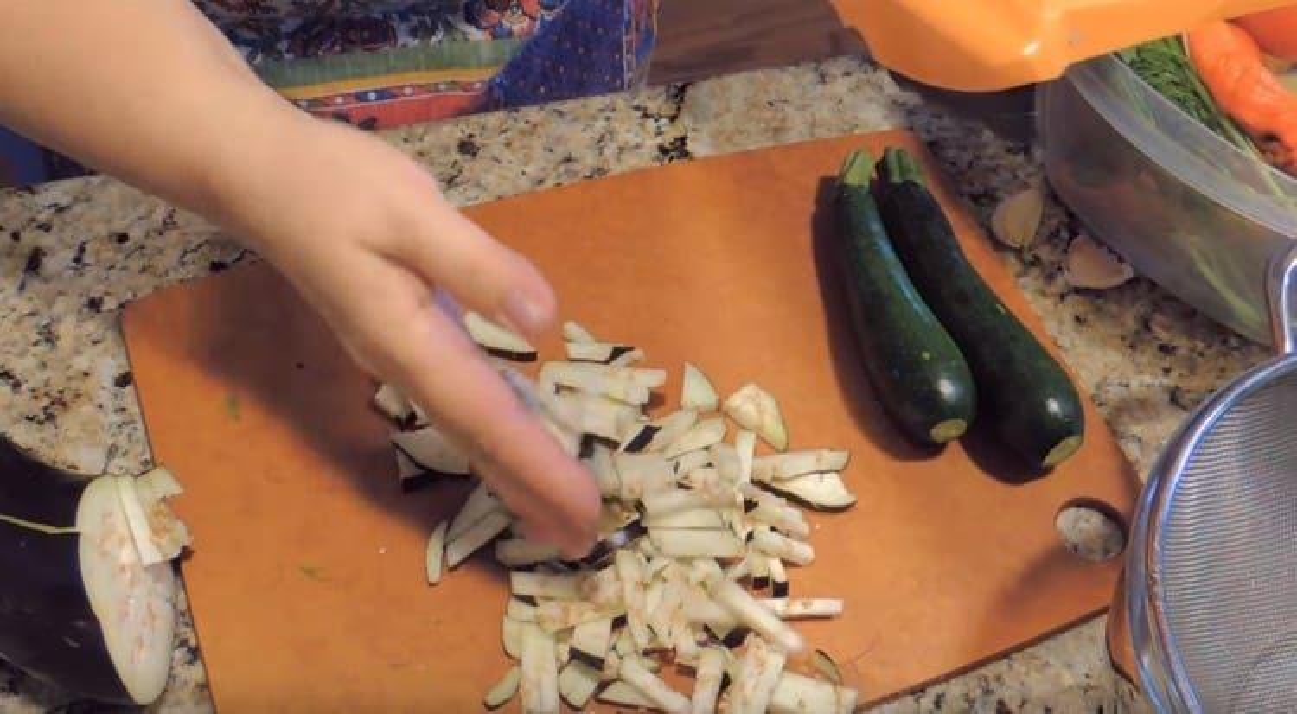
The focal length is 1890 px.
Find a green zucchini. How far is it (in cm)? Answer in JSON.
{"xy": [981, 322], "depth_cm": 86.1}
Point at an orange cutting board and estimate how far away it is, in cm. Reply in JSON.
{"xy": [656, 293], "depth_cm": 89.5}
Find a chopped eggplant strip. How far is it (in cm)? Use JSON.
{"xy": [597, 381], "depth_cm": 84.9}
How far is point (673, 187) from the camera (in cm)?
92.4
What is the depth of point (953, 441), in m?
0.857
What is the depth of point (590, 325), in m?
0.883
